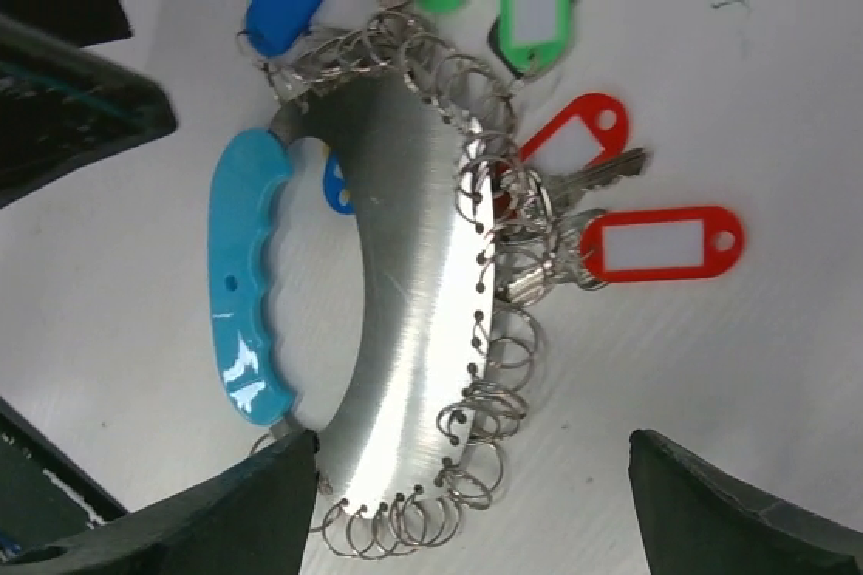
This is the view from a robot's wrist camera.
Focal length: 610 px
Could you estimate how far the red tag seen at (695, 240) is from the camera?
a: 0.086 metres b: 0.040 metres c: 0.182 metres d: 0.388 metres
c
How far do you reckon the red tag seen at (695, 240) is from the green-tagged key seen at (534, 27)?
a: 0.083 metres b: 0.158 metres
a
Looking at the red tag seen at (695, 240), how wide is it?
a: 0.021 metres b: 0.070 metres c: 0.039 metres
a
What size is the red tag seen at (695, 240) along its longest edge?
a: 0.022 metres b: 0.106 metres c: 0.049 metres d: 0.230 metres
c
